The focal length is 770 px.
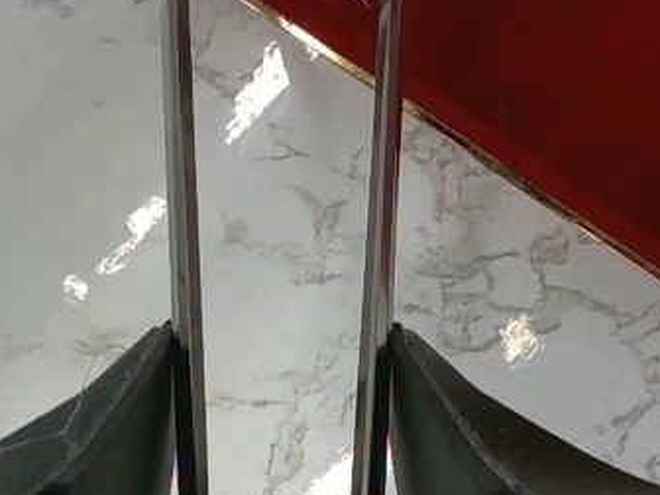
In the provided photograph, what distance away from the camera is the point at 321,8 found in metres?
0.22

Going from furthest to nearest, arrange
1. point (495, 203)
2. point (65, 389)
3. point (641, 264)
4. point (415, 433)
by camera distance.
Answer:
point (65, 389), point (495, 203), point (641, 264), point (415, 433)

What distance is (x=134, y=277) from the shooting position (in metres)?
0.24

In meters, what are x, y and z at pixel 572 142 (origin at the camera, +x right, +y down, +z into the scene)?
(0.067, -0.029, 0.215)

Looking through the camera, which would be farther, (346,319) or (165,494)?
(346,319)

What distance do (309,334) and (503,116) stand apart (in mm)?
86

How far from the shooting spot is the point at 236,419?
24.3 cm

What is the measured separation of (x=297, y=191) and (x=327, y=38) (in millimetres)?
47

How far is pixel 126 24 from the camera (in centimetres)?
22.9

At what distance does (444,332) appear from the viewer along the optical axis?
0.754 feet

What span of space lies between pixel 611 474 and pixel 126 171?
0.18 metres

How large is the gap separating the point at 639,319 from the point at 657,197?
35 millimetres

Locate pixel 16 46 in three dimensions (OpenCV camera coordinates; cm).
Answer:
(-9.8, -6.3, 23.5)

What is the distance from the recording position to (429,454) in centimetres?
10.7

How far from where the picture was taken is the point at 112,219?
23.9 cm

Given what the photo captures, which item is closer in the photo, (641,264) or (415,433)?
(415,433)

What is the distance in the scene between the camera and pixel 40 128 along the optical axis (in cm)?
23.8

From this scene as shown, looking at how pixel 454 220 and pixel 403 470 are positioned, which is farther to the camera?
pixel 454 220

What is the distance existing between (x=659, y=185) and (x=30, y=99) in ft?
0.62

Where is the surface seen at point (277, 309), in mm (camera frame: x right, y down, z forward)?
(-16, 19, 236)

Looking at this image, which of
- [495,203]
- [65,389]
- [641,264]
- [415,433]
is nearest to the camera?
[415,433]

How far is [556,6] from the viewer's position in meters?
0.21
